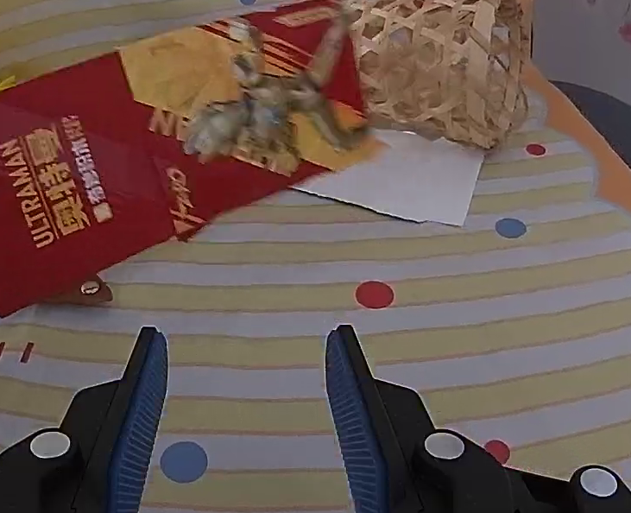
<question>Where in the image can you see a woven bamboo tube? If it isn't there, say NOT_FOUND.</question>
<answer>(445, 65)</answer>
